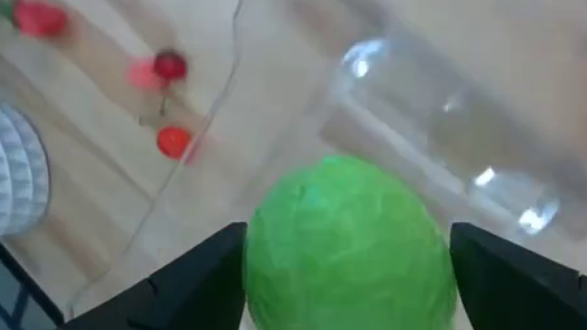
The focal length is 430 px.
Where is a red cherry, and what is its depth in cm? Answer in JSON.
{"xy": [169, 61], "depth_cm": 29.4}
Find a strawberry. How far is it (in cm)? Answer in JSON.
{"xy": [35, 16], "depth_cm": 33.7}
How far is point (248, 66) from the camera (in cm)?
28.7
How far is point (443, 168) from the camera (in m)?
0.245
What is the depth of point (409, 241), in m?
0.089
